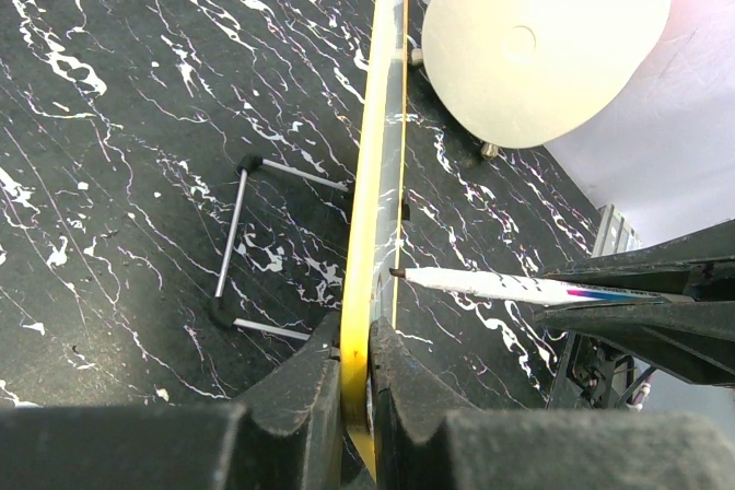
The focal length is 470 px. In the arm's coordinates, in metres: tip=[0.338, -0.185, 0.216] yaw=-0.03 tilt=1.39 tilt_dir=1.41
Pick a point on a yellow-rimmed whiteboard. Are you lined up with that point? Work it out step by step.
Yellow-rimmed whiteboard: at (370, 284)
Going straight down, the gripper lands at: (177, 415)
Offset right in the image: about -0.014 m, ignoring height (the point only appears right of the landing spot because of the viewpoint)
Offset up in the image: about 0.000 m
Image right, in the arm's axes = (cos(yaw), sin(yaw)) = (cos(-0.03), sin(-0.03)) = (1.000, -0.030)
Image up, in the arm's axes = (-sin(yaw), cos(yaw)) = (0.030, 1.000)
Move = offset right * image right + offset up * image up = -0.014 * (1.000, -0.030) + 0.000 * (0.030, 1.000) = (-0.014, 0.000) m
Target = tip + move = (0.338, -0.185) + (-0.014, 0.000) = (0.324, -0.185) m
Length of the move = sqrt((-0.014)^2 + 0.000^2) = 0.014 m
Lined up (within 0.02 m)? 0.014 < 0.02, so yes
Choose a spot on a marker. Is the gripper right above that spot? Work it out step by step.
Marker: at (547, 292)
Going straight down, the gripper lands at: (177, 415)
Offset right in the image: about 0.077 m
Offset up in the image: about 0.023 m
Image right, in the arm's axes = (cos(yaw), sin(yaw)) = (cos(-0.03), sin(-0.03)) = (1.000, -0.030)
Image up, in the arm's axes = (-sin(yaw), cos(yaw)) = (0.030, 1.000)
Move = offset right * image right + offset up * image up = 0.077 * (1.000, -0.030) + 0.023 * (0.030, 1.000) = (0.078, 0.021) m
Target = tip + move = (0.338, -0.185) + (0.078, 0.021) = (0.416, -0.164) m
Length of the move = sqrt(0.078^2 + 0.021^2) = 0.081 m
Lined up (within 0.02 m)? 0.081 >= 0.02, so no
